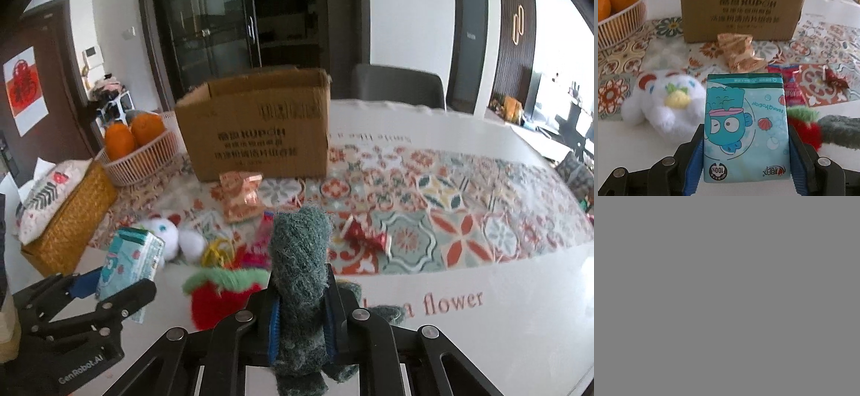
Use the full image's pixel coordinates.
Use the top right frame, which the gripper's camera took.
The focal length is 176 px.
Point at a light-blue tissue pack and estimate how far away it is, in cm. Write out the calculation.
Location: (745, 127)
Edge pixels: (704, 129), (786, 126)
Apparent size = √((786 - 704)² + (129 - 126)²) = 82 px
Physical size ≈ 4.9 cm
Depth = focal length · physical size / apparent size = 176 · 4.9 / 82 = 10.5 cm
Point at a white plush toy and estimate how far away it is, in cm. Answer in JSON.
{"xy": [665, 107], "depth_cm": 16.0}
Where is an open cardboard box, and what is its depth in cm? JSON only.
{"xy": [742, 4], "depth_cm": 28.5}
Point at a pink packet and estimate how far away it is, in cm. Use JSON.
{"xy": [791, 84], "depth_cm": 25.4}
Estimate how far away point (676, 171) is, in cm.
7.1
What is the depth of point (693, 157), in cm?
8.0
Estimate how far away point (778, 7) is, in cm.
30.1
